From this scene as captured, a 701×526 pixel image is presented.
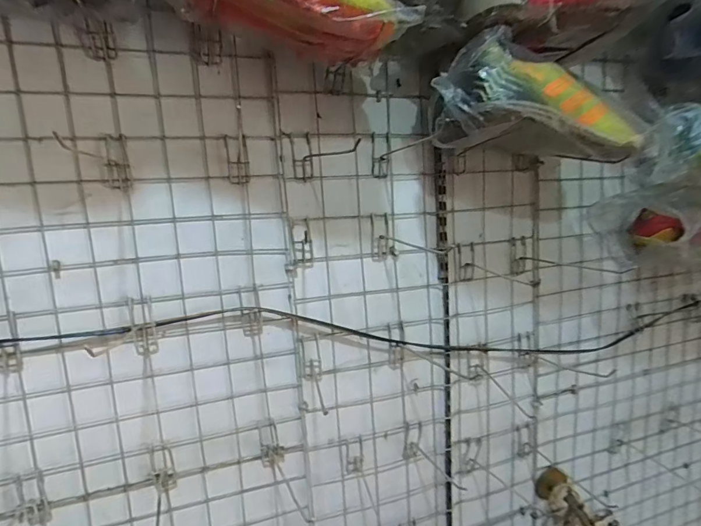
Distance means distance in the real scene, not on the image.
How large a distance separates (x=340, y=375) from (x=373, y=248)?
203mm

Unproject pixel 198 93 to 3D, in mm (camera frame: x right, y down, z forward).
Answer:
(-199, -221, 539)

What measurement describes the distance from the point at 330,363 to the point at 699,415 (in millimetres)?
847

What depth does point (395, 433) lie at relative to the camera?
68.7 cm

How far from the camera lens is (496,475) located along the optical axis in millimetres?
755

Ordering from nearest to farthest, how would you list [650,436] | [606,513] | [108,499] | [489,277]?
[108,499] < [489,277] < [606,513] < [650,436]

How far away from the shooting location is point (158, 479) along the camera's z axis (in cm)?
57.3

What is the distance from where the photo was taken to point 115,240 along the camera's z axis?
0.53 metres

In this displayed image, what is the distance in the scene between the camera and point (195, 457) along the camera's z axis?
59.0cm

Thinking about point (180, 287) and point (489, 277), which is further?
point (489, 277)

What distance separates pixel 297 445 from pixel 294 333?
0.18 meters

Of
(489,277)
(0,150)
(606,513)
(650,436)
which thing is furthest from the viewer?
(650,436)

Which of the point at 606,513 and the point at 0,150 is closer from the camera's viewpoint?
the point at 0,150

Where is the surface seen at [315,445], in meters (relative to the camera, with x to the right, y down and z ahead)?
(-0.054, 0.288, 0.646)

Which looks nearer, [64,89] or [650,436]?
[64,89]

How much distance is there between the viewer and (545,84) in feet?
1.58

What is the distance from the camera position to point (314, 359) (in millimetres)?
627

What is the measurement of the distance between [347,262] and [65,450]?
1.479 feet

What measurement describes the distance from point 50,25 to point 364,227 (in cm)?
45.8

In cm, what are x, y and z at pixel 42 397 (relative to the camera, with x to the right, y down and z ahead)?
(-39.1, 17.0, 52.2)

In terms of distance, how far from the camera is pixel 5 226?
48.8 cm

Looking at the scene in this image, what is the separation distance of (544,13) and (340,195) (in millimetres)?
338

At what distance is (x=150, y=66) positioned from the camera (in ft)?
1.70
